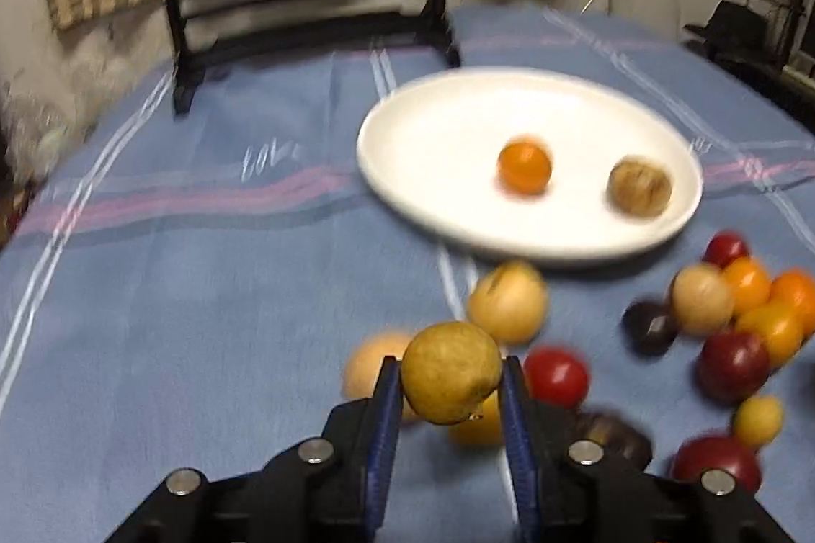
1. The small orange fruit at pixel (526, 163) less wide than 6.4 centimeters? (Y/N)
Y
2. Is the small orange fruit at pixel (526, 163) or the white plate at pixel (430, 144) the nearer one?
the small orange fruit
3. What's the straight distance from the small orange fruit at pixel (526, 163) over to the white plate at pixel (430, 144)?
9.5 centimeters
